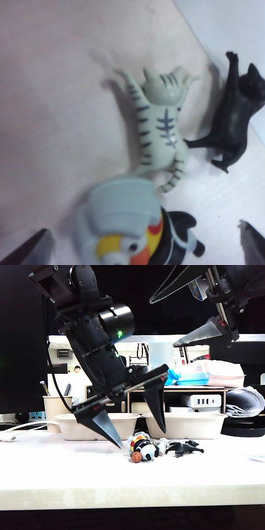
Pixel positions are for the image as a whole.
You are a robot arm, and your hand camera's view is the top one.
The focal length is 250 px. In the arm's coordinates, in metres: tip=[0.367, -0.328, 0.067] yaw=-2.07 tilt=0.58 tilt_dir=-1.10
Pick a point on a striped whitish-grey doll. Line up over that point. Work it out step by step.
Striped whitish-grey doll: at (159, 124)
Where the gripper would land: (144, 233)
Gap right in the picture ≈ 0.011 m
Gap up in the picture ≈ 0.041 m
Picture right, in the arm's axes = (cos(yaw), sin(yaw)) = (cos(-2.07), sin(-2.07)) = (-0.479, -0.878)
Picture up, in the arm's axes = (-sin(yaw), cos(yaw)) = (0.878, -0.479)
Move = gap right * picture right + gap up * picture up = 0.011 * (-0.479, -0.878) + 0.041 * (0.878, -0.479) = (0.031, -0.029) m
Target = tip + move = (0.367, -0.328) + (0.031, -0.029) = (0.398, -0.357) m
Length of the move = sqrt(0.031^2 + (-0.029)^2) = 0.042 m
Lined up before the move (within 0.02 m)? 0.042 >= 0.02, so no
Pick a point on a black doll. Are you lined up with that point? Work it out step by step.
Black doll: at (239, 124)
Where the gripper would land: (144, 233)
Gap right in the picture ≈ 0.051 m
Gap up in the picture ≈ 0.043 m
Picture right, in the arm's axes = (cos(yaw), sin(yaw)) = (cos(-2.07), sin(-2.07)) = (-0.479, -0.878)
Picture up, in the arm's axes = (-sin(yaw), cos(yaw)) = (0.878, -0.479)
Move = gap right * picture right + gap up * picture up = 0.051 * (-0.479, -0.878) + 0.043 * (0.878, -0.479) = (0.013, -0.065) m
Target = tip + move = (0.367, -0.328) + (0.013, -0.065) = (0.380, -0.393) m
Length of the move = sqrt(0.013^2 + (-0.065)^2) = 0.066 m
Lined up (within 0.02 m)? 0.066 >= 0.02, so no
